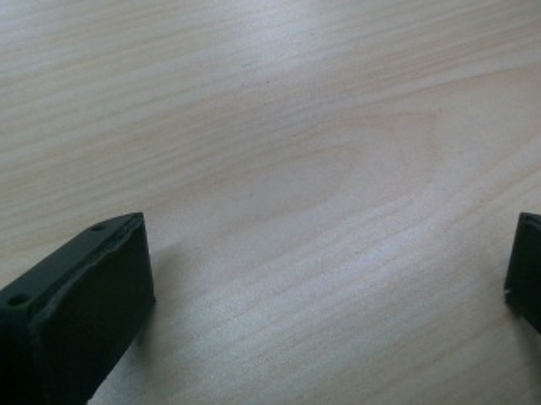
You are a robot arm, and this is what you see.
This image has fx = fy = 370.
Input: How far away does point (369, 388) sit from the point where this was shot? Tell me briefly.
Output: In camera coordinates, point (369, 388) has a depth of 8.8 cm.
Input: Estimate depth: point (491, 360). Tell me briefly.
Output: The camera sees point (491, 360) at a depth of 8.8 cm.
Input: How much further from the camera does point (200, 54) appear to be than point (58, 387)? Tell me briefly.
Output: The extra depth of point (200, 54) over point (58, 387) is 8.2 cm.
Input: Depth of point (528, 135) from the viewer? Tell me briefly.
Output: Point (528, 135) appears at a camera distance of 11.7 cm.
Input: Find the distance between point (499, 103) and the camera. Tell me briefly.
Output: The depth of point (499, 103) is 12.3 cm.
